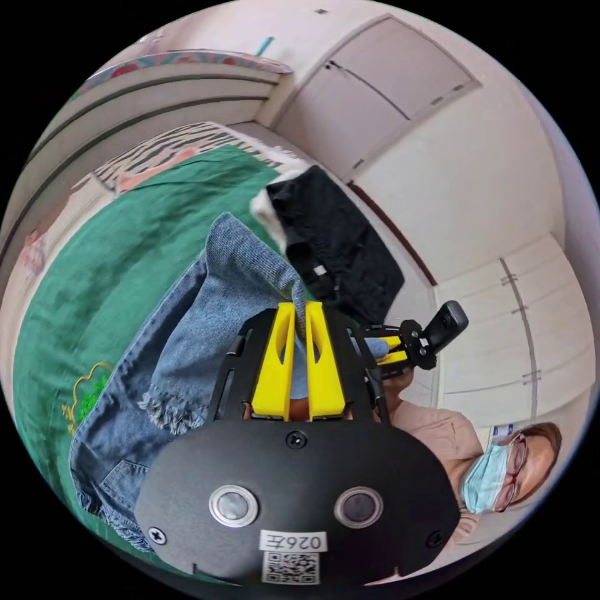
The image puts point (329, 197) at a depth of 52 cm.
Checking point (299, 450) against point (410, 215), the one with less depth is point (299, 450).
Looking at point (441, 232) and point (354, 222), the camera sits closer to point (354, 222).
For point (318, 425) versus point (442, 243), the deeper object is point (442, 243).
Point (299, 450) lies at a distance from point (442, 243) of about 311 cm.
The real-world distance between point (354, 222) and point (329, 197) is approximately 12 cm.
